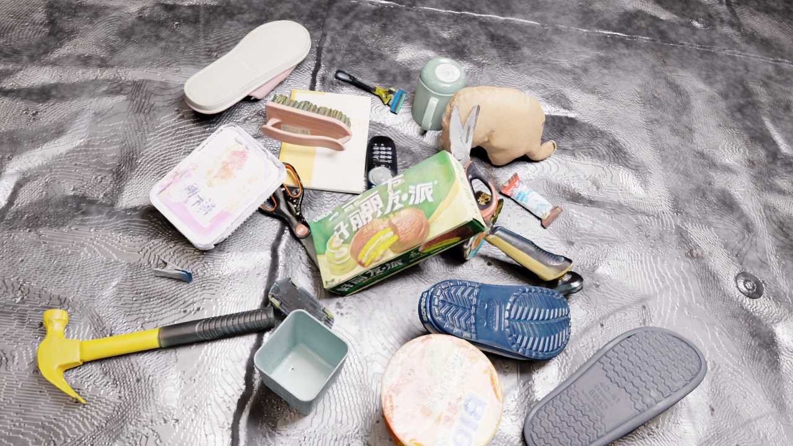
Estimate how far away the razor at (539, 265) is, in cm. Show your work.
Opposite edges: (483, 236), (582, 284)
True size across the view ~ 16.8 cm
Apparent size = sqrt((582 - 483)**2 + (284 - 236)**2) = 110 px
Focal length ~ 570 px
Distance = focal length * true size / apparent size = 570 * 16.8 / 110 = 87.1 cm
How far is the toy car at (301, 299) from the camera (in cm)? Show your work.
Opposite edges: (273, 284), (330, 327)
True size across the view ~ 10.3 cm
Apparent size = sqrt((330 - 273)**2 + (327 - 284)**2) = 71 px
Distance = focal length * true size / apparent size = 570 * 10.3 / 71 = 82.7 cm
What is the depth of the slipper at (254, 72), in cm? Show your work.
Opposite edges: (194, 110), (305, 27)
True size across the view ~ 24.5 cm
Apparent size = sqrt((305 - 194)**2 + (110 - 27)**2) = 139 px
Distance = focal length * true size / apparent size = 570 * 24.5 / 139 = 100.5 cm
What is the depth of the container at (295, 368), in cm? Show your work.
Opposite edges: (325, 325), (273, 392)
True size across the view ~ 10.9 cm
Apparent size = sqrt((325 - 273)**2 + (392 - 325)**2) = 85 px
Distance = focal length * true size / apparent size = 570 * 10.9 / 85 = 73.1 cm
